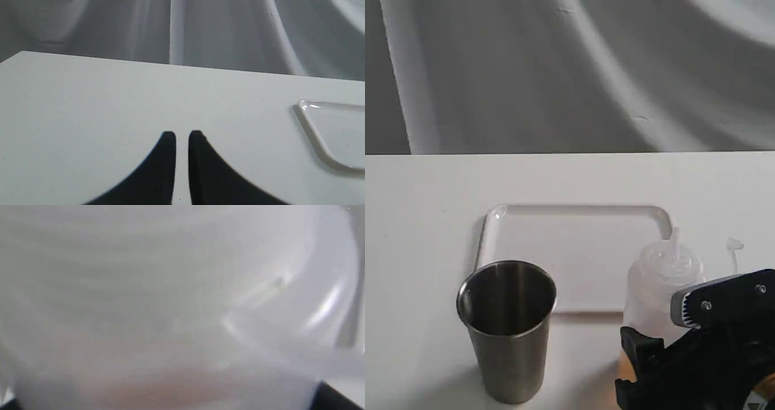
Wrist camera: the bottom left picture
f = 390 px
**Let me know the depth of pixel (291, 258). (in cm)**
It's about 30.7 centimeters away.

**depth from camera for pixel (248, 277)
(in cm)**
The depth is 28.8 centimeters.

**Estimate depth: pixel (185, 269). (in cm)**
Maybe 26.9 centimeters.

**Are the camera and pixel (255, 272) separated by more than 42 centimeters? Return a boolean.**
false

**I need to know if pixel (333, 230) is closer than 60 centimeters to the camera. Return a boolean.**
true

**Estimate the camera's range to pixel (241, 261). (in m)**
I'd estimate 0.288 meters.

